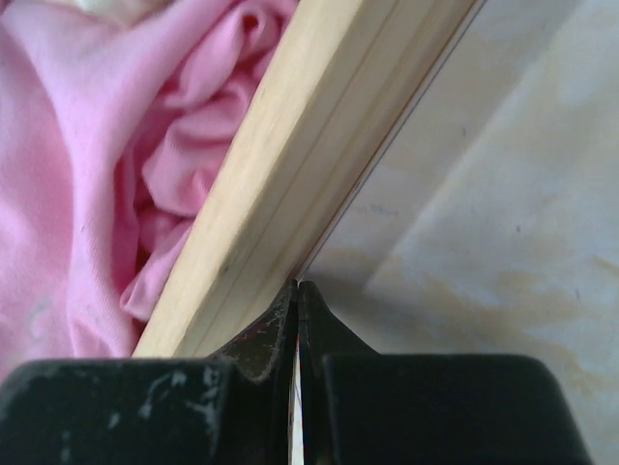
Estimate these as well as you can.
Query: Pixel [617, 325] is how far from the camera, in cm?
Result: About 9.7 cm
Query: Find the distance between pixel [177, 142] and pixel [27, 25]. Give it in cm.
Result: About 8.7 cm
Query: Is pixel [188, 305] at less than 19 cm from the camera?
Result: Yes
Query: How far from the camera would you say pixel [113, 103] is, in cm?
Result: About 14.2 cm
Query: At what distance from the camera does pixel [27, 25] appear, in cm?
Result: About 16.0 cm
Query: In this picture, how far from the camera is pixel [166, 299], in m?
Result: About 0.147 m
